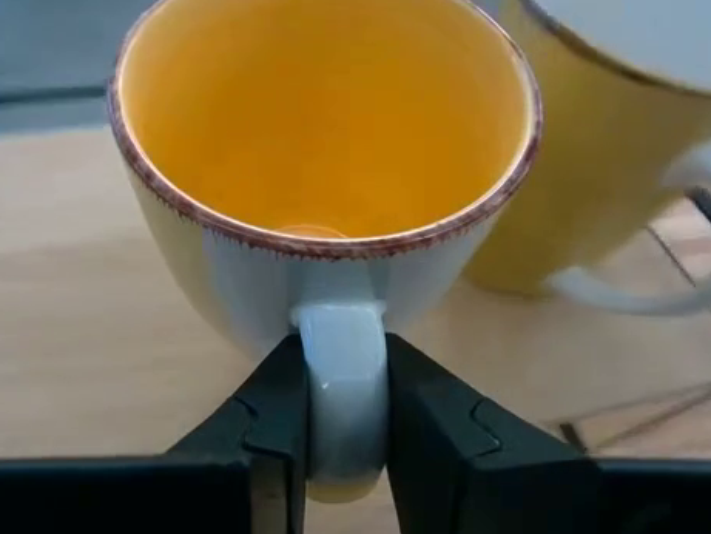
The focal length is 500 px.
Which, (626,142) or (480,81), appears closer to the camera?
(480,81)

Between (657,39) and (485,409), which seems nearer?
(485,409)

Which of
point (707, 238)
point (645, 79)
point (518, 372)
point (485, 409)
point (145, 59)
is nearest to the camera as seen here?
point (485, 409)

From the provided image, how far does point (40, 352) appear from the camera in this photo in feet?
0.614

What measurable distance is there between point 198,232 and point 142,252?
15.7 cm

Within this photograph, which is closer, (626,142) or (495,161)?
(495,161)

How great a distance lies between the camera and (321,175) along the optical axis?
0.500ft

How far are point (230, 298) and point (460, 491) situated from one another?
0.055m

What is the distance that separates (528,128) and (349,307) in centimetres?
4.9

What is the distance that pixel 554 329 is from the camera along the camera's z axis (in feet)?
0.773

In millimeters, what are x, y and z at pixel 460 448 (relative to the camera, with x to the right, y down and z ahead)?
(13, 22, 63)

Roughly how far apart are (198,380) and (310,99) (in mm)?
117

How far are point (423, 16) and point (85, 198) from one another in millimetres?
188

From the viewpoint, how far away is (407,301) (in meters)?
0.100

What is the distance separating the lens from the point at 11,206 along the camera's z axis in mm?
222

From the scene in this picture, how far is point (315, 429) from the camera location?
81mm

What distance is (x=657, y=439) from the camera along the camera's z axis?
0.217 meters

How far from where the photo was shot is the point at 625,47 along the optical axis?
15.0 cm

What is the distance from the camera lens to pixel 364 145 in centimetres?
14.4

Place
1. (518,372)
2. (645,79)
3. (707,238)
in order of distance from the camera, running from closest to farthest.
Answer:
1. (645,79)
2. (518,372)
3. (707,238)

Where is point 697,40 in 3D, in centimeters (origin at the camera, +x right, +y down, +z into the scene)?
(9.9, -6.6, 15.7)

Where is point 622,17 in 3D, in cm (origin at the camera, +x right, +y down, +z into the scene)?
(8.0, -7.5, 16.0)

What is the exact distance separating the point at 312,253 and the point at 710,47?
14.7 cm
